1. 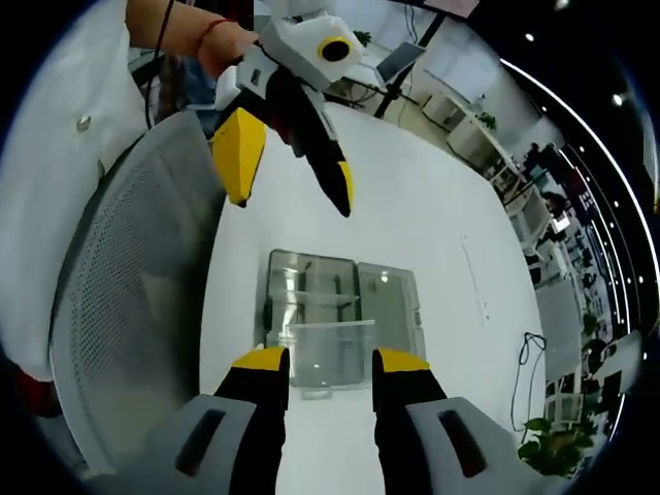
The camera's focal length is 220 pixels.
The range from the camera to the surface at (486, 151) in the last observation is 2857 mm.
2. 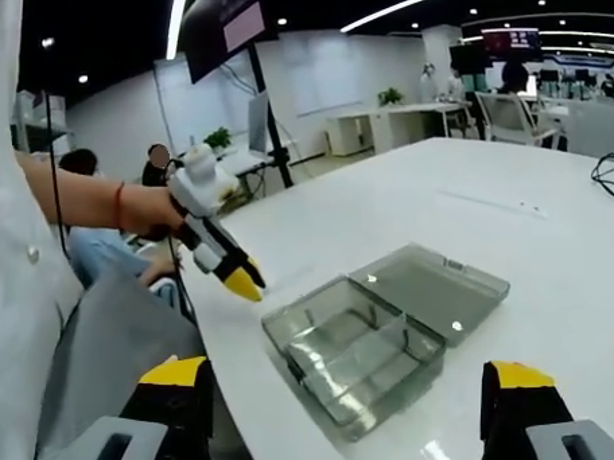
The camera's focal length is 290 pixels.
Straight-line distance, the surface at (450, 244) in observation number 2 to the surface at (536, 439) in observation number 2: 386 mm.
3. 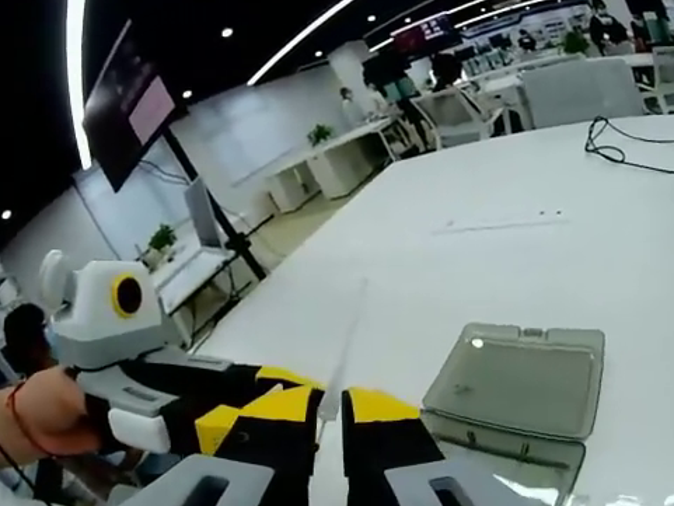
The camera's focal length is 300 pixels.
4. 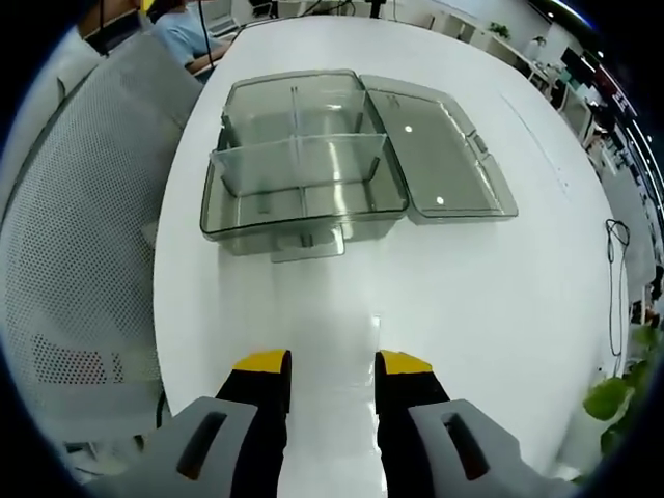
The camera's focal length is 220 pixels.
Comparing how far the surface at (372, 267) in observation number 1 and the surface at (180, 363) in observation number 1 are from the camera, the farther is the surface at (372, 267) in observation number 1.
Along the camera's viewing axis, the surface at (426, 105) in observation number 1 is 3536 mm out.
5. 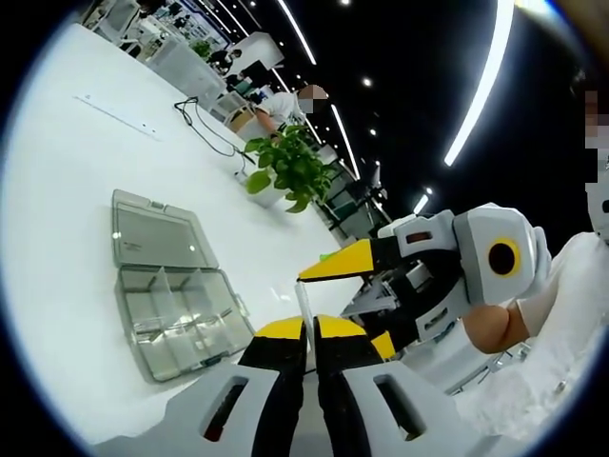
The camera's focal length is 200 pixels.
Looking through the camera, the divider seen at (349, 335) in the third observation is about 442 mm away.
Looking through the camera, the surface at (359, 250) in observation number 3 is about 677 mm away.
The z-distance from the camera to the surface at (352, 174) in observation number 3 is 4061 mm.
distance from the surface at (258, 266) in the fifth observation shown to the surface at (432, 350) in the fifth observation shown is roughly 2397 mm
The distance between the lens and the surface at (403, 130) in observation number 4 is 156 mm.
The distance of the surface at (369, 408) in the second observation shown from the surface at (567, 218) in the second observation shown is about 486 mm.
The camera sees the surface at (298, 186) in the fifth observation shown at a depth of 665 mm.
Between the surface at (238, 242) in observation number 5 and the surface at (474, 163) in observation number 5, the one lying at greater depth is the surface at (474, 163) in observation number 5.
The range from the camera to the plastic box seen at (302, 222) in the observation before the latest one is 108 mm.
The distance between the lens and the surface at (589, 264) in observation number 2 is 246 mm.
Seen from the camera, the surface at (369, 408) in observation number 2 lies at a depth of 175 mm.
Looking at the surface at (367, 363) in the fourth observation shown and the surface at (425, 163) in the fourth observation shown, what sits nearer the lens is the surface at (367, 363) in the fourth observation shown.
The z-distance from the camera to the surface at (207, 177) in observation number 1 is 280 mm.
